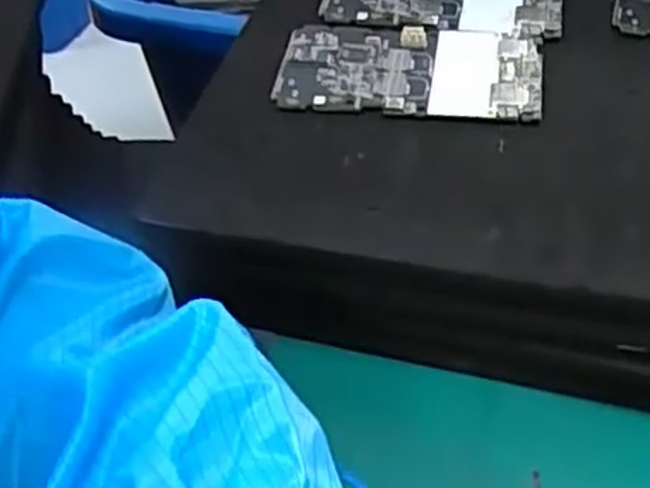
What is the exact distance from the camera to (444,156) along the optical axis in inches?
15.71

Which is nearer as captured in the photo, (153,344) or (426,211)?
(153,344)

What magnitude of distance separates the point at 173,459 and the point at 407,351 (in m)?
0.162

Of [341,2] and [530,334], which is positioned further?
[341,2]

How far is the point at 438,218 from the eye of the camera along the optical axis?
1.227ft

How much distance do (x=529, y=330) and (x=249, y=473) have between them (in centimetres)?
14.9

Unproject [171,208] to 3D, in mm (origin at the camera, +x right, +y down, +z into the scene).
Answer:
(-65, -16, 393)

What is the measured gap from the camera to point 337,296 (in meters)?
0.390

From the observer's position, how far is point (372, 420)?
435 millimetres

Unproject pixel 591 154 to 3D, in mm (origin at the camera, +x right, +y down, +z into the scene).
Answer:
(123, -41, 390)

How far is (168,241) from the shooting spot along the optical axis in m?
0.391

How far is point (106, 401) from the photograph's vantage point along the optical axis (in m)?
0.295

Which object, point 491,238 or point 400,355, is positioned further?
point 400,355

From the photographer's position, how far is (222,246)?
386 mm

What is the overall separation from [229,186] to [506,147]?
0.128 metres

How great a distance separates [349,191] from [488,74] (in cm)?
9.9

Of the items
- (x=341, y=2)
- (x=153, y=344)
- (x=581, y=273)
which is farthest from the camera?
(x=341, y=2)

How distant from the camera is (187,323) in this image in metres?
0.320

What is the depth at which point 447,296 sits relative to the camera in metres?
0.369

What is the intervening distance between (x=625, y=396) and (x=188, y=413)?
0.202 meters

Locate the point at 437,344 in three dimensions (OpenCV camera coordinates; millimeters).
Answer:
(52, 45, 397)

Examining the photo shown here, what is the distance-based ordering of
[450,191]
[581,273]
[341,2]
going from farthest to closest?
[341,2] > [450,191] > [581,273]

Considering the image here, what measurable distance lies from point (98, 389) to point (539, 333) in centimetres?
17.9
